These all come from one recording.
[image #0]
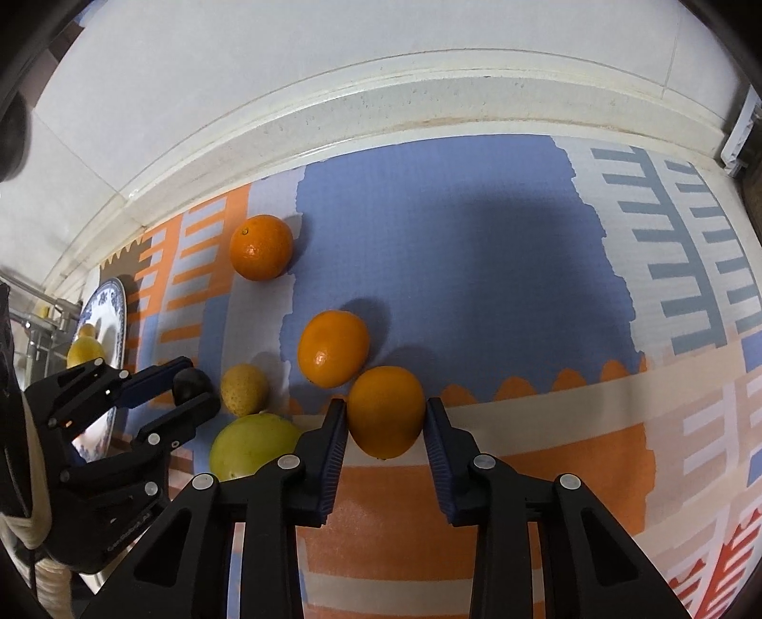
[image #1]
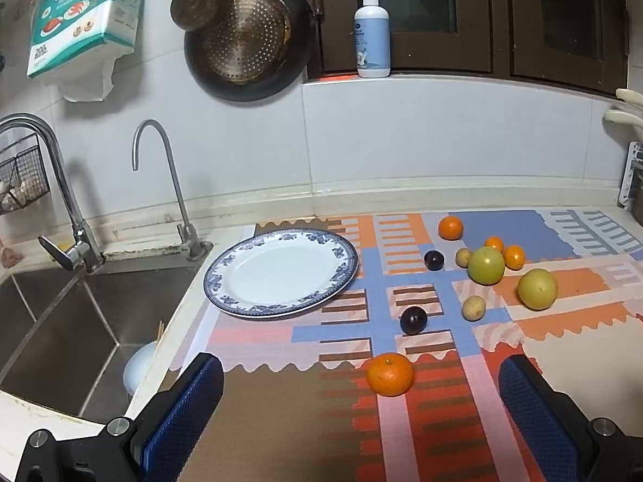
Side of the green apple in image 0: left.
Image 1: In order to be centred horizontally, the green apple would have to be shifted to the left.
